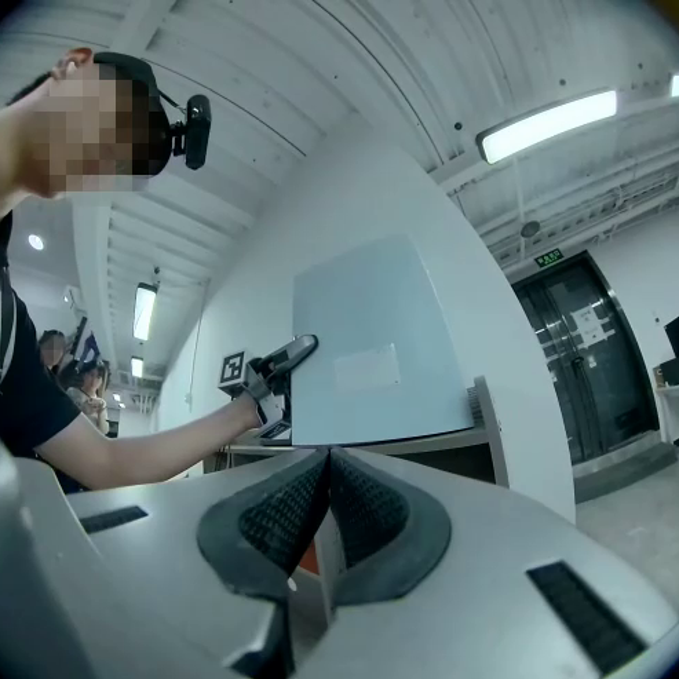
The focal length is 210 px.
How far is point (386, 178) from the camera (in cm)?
52.9
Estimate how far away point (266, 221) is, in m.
1.159
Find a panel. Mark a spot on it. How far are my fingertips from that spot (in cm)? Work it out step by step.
Where the fingertips would meet: at (321, 446), depth: about 10.7 cm
Panel: at (375, 345), depth: about 30.4 cm
Ahead = object depth - fingertip depth = 30.4 - 10.7 = 19.7 cm
Right of the fingertips: about 6.8 cm
Down from the fingertips: about -5.9 cm
Total distance = sqrt(ahead^2 + right^2 + down^2) = sqrt(19.7^2 + 6.8^2 + (-5.9)^2) = 21.7 cm
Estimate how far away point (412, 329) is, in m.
0.283
